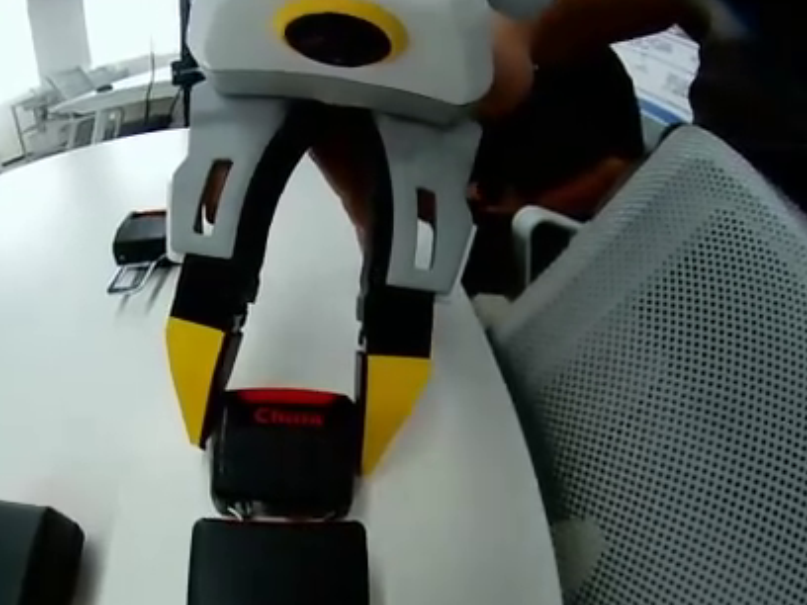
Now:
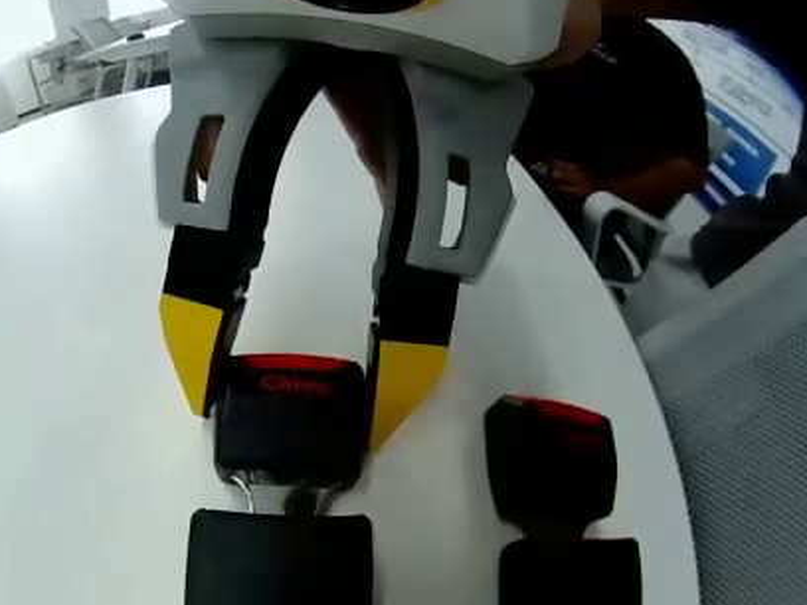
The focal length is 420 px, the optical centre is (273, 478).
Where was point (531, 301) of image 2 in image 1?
[342, 303]
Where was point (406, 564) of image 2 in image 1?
[127, 552]
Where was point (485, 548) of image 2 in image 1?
hidden
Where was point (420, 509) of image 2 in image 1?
[149, 503]
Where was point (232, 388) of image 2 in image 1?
moved
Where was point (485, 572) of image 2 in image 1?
hidden
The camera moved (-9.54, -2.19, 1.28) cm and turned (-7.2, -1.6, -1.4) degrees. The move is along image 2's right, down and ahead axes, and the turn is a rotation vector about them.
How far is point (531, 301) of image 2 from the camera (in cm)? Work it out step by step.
Match in image 1: (342, 303)
Lens distortion: too large to triangulate
Depth: about 18.3 cm
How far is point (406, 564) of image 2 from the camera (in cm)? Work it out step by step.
Match in image 1: (127, 552)
Lens distortion: too large to triangulate
Depth: about 13.6 cm
